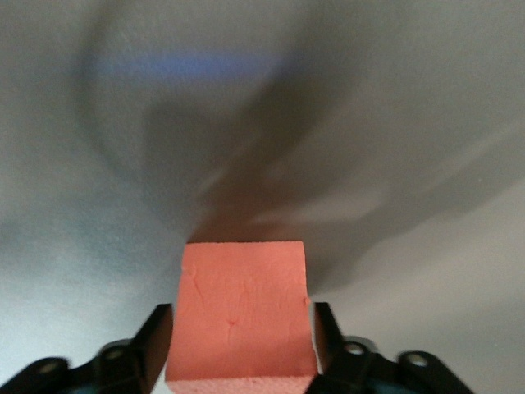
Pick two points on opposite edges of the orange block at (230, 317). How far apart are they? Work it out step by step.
Actual span ≈ 5.7 cm
Endpoints: (175, 317), (308, 317)
Apparent span = 308 - 175 = 133 px
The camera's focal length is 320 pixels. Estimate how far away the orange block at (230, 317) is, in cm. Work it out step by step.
Depth = focal length · actual span / apparent span = 320 · 5.7 / 133 = 13.7 cm
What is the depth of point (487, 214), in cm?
14.8
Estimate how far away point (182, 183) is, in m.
0.137
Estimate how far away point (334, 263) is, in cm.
17.6
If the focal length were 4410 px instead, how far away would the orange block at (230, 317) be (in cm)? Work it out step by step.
Depth = focal length · actual span / apparent span = 4410 · 5.7 / 133 = 189.0 cm
